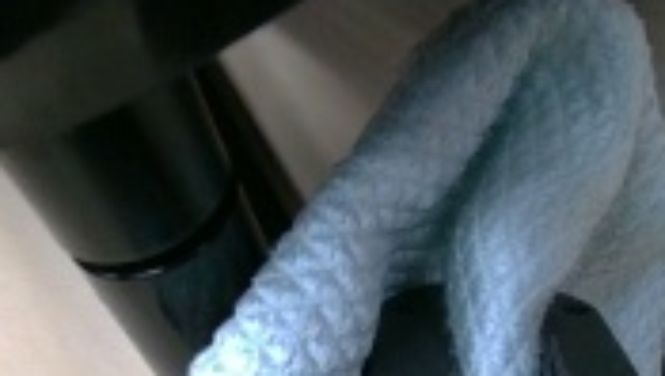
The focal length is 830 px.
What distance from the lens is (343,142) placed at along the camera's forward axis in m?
0.192

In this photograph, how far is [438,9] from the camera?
219mm

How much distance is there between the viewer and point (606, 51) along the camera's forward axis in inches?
3.74

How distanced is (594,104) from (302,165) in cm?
10.3

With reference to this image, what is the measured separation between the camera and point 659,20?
19.8 cm

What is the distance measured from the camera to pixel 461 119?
94 millimetres

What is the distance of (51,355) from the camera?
0.169 meters

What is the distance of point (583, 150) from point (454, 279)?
0.068 ft

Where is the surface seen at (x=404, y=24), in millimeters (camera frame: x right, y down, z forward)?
(19, -41, 218)

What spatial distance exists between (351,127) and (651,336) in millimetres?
97

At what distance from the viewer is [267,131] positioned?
201 millimetres

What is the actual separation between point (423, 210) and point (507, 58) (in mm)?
19

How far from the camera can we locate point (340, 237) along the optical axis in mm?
89

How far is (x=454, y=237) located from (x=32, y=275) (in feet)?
0.400

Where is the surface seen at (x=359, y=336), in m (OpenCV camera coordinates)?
(0.003, 0.015, 0.085)

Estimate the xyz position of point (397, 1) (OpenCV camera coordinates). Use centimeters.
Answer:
(1.8, -4.9, 22.6)

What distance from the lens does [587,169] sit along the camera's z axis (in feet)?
0.306
